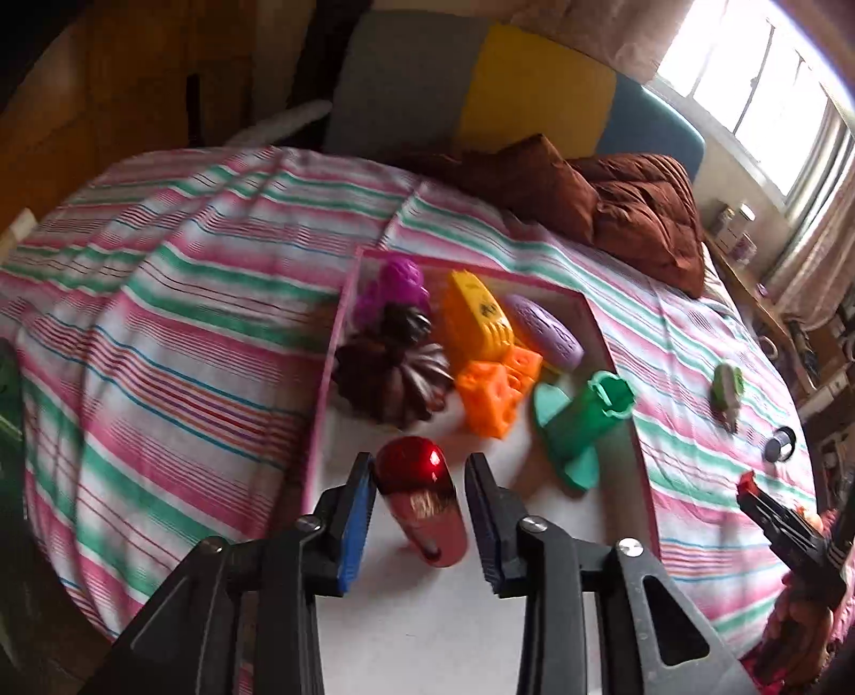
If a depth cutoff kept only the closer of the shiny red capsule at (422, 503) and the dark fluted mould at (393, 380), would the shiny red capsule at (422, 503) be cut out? No.
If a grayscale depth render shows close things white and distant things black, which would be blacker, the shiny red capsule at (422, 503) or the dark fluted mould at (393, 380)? The dark fluted mould.
